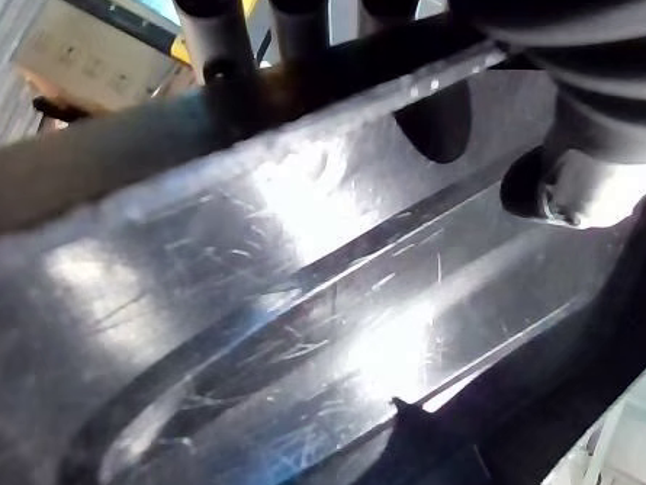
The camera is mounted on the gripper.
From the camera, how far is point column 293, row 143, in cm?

8 cm

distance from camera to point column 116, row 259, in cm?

10 cm

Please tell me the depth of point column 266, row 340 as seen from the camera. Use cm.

16 cm

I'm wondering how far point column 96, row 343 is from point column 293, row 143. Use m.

0.07 m

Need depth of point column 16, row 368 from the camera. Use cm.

10 cm

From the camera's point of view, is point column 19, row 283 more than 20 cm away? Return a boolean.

false

